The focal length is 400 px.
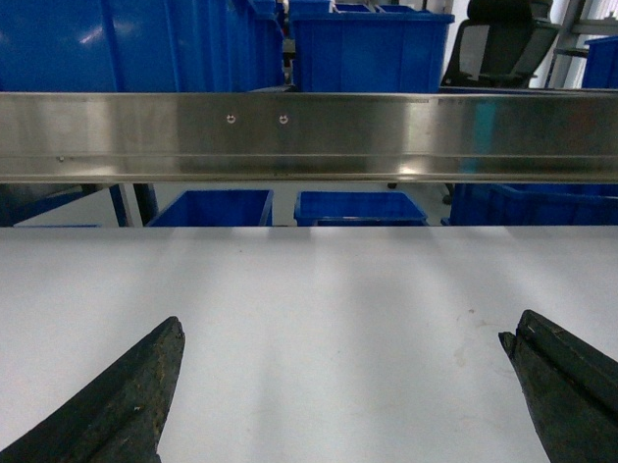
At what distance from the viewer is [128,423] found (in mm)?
75

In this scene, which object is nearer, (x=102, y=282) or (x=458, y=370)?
(x=458, y=370)

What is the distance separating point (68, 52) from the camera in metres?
0.414

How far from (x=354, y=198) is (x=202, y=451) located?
126.6 cm

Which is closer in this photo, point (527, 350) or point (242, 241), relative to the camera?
point (527, 350)

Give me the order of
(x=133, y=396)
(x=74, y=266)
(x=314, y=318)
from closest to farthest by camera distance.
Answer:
(x=133, y=396)
(x=314, y=318)
(x=74, y=266)

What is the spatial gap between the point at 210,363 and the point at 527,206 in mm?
737

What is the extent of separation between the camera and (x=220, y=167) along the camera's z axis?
1.506 ft

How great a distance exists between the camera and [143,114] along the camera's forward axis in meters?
0.423

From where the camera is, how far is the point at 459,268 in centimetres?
46.0

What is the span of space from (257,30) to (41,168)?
543 millimetres

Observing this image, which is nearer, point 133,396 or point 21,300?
point 133,396

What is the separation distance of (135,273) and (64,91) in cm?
20.7

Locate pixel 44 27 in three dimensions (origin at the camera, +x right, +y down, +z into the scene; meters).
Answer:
(-0.262, -0.203, 0.406)

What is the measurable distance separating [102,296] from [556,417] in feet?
1.395

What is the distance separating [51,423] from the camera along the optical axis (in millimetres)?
66

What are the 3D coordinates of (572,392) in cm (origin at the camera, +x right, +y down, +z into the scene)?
(5.4, 3.3, 7.9)

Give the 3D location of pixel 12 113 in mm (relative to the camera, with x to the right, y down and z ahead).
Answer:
(-308, -123, 421)

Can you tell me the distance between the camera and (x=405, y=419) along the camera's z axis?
28.8 centimetres

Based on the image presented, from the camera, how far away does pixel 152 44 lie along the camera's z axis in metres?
0.408

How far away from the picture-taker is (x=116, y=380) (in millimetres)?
75

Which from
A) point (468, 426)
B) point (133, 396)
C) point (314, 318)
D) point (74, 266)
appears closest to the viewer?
point (133, 396)

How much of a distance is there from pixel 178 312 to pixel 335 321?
0.509 ft
